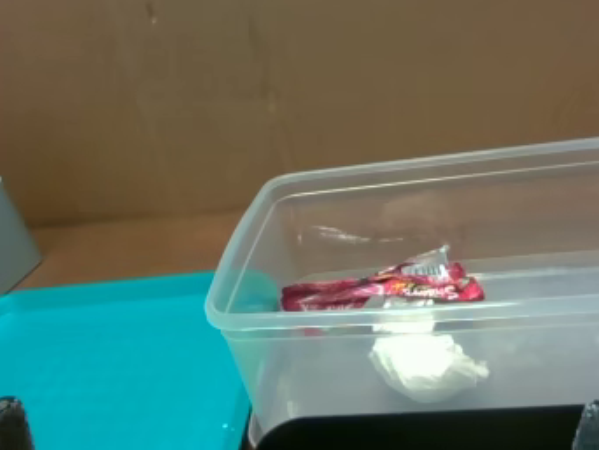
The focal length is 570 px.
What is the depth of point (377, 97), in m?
0.577
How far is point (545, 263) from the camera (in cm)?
43.6
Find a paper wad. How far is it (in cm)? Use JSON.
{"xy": [426, 366], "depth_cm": 26.8}
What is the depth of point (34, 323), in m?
0.514
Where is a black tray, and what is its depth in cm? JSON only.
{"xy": [480, 433], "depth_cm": 27.7}
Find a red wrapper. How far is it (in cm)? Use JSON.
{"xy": [384, 288], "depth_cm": 38.6}
